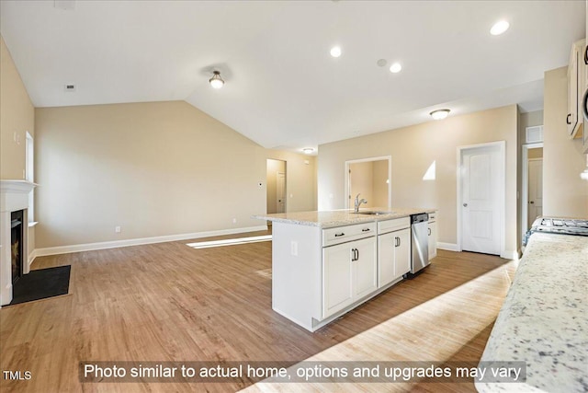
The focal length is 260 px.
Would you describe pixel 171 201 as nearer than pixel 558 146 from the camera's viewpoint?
No

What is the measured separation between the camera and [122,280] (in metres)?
3.55

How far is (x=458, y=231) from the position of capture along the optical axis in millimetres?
4992

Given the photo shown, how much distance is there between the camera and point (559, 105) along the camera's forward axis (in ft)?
9.99

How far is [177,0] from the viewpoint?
115 inches

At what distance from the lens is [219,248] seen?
5.42 meters

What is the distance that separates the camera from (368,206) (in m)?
7.99

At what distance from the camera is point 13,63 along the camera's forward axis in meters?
3.44

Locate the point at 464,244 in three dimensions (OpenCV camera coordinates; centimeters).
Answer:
(330, 93, 499)

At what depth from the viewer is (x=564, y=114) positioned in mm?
2996

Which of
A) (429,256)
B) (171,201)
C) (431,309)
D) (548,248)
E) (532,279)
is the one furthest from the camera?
(171,201)

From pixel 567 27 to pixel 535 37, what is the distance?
0.81ft

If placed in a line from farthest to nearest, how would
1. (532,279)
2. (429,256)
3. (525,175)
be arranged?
(525,175) → (429,256) → (532,279)

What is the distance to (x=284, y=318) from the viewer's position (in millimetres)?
2438

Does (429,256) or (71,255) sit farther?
(71,255)

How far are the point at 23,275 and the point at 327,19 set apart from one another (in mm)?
5558

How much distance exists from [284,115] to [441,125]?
10.8ft

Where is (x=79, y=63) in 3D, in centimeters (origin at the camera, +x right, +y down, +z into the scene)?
(-312, -192, 374)

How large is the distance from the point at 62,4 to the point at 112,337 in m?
3.29

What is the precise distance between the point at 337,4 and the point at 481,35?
1715mm

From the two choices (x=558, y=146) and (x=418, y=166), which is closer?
(x=558, y=146)

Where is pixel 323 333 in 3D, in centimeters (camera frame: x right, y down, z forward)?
(25, 115, 217)

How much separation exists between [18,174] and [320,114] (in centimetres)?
504
